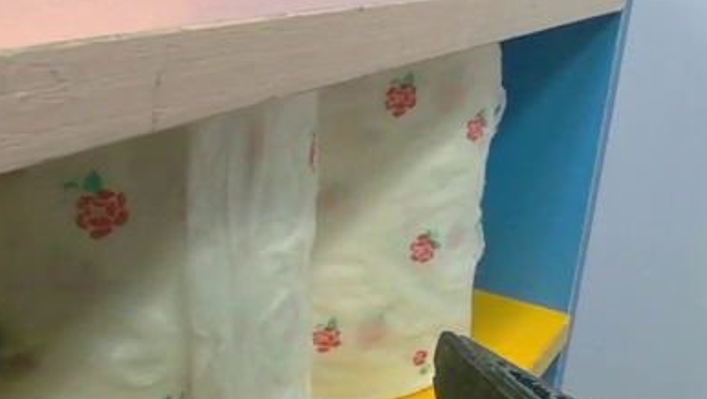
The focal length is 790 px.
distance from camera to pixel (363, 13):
13.3 cm
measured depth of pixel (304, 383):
18.1 cm
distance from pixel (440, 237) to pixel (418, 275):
1.4 cm
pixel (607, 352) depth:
59.2 cm
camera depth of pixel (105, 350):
13.5 cm
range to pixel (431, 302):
25.3 cm
